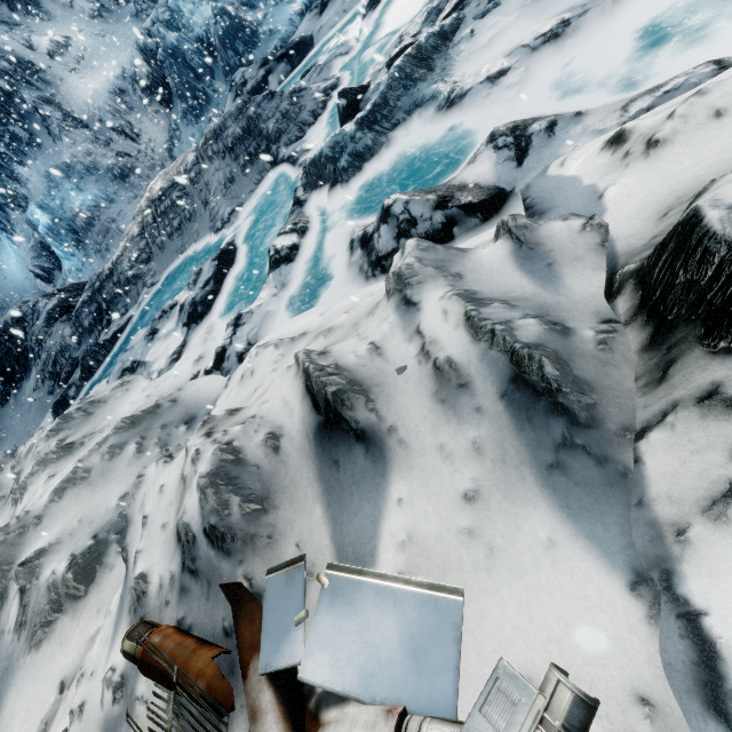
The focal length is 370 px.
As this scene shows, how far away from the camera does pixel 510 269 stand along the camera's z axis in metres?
2.83

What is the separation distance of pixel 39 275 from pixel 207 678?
31764 mm

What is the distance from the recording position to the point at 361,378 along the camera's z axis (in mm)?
2879

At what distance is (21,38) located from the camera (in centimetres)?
2566

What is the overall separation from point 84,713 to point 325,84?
13.4 metres

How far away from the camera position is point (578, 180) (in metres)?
3.42

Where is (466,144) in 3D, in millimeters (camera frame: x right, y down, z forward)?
(1527, -3378, 5586)

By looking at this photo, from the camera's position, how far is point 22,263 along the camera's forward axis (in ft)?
95.6

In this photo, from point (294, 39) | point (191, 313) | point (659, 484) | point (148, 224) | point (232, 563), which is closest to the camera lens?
point (659, 484)

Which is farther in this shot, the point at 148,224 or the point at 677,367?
the point at 148,224

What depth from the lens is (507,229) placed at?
2.92m

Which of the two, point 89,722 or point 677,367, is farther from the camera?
point 89,722

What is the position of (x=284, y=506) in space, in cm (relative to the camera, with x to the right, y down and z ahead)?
(-62, 106, 278)

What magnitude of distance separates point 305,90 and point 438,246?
1055 centimetres

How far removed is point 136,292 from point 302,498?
1327 centimetres

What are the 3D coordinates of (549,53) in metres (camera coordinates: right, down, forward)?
(2.52, -4.29, 5.02)

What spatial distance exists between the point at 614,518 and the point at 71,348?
17.3 m

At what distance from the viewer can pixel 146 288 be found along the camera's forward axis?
12719mm

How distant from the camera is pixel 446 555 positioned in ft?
6.73

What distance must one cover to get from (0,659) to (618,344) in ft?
23.9

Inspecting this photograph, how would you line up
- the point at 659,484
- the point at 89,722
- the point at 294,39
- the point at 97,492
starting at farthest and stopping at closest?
1. the point at 294,39
2. the point at 97,492
3. the point at 89,722
4. the point at 659,484

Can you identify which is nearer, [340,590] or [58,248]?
[340,590]

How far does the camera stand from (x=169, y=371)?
7.73 metres
